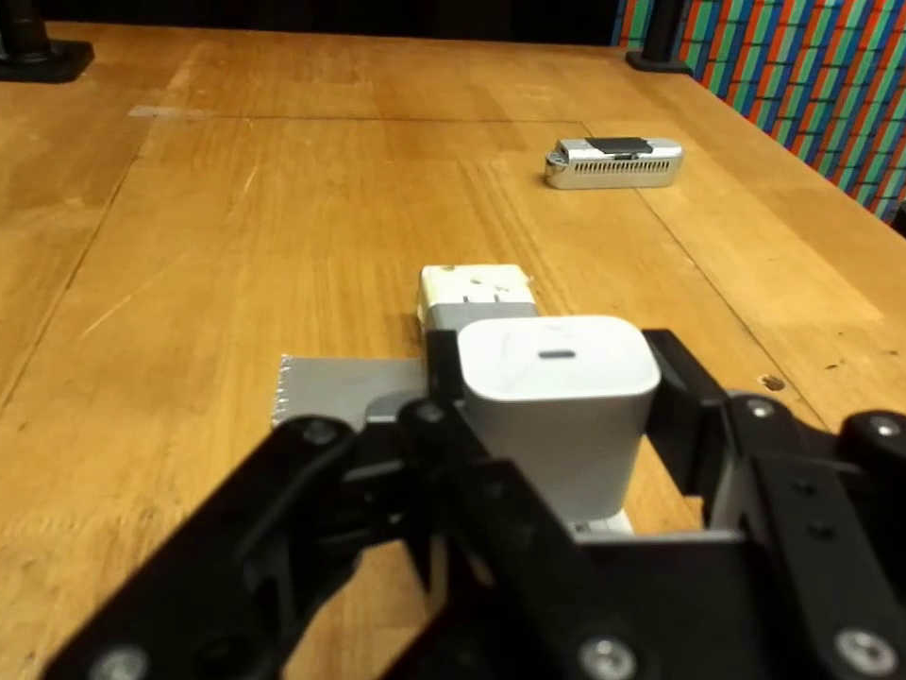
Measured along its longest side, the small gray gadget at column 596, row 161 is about 87 mm.
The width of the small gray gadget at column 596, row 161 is 30 mm.
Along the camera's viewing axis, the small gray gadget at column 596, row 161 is 421 mm out.
